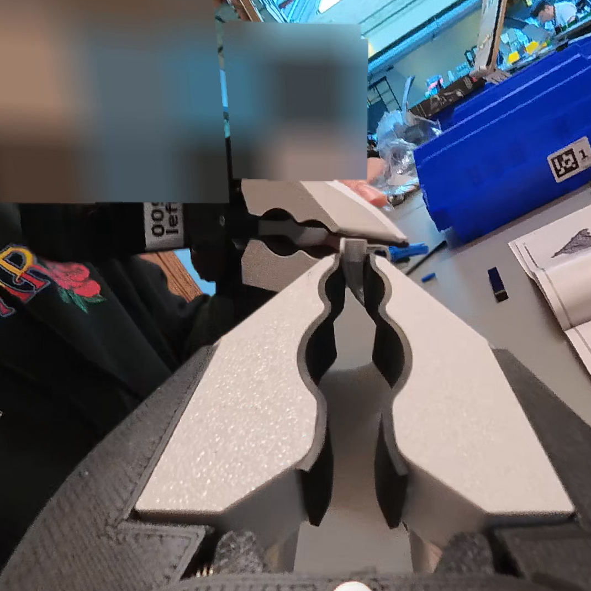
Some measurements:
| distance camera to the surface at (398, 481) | 6.9 cm |
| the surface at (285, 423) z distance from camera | 7.7 cm |
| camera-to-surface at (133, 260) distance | 44.0 cm |
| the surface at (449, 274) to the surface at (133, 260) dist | 30.1 cm |
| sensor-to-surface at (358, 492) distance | 22.7 cm |
